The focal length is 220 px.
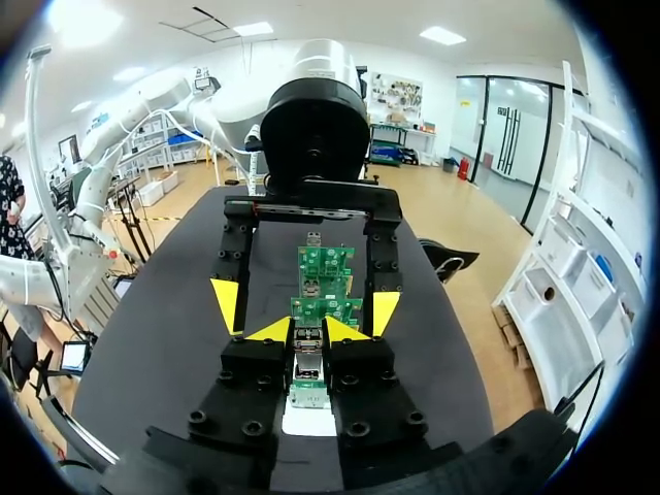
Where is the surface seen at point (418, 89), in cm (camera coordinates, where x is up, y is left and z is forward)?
(301.9, -198.5, 320.0)

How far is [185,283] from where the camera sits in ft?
1.258

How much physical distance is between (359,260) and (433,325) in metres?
0.206

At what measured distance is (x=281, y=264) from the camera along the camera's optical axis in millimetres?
442

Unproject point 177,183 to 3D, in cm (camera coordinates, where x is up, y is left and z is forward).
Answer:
(98.8, 235.8, 304.2)

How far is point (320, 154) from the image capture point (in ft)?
0.431

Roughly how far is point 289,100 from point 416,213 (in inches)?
96.61

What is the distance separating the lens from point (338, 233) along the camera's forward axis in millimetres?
535

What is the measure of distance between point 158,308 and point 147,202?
3061 millimetres

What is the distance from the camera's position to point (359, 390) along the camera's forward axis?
2.46 inches

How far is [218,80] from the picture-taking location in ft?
10.287

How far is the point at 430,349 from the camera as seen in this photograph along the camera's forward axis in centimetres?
27.5

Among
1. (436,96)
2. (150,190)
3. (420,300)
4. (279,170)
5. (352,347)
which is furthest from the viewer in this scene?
(436,96)

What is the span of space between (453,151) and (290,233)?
4.925m

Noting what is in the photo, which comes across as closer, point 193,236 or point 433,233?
point 193,236

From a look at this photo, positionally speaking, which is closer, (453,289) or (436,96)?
(453,289)

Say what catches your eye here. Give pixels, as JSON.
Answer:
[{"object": "small silver optical module", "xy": [305, 363]}]

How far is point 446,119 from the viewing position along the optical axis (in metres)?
3.501
